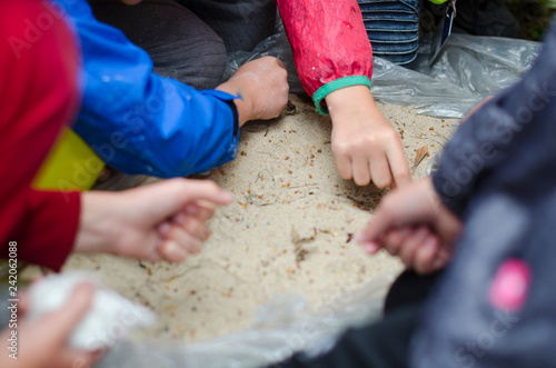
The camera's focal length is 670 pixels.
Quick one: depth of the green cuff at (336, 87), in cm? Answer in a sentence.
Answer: The camera is separated from the green cuff at (336, 87) by 93.5cm.
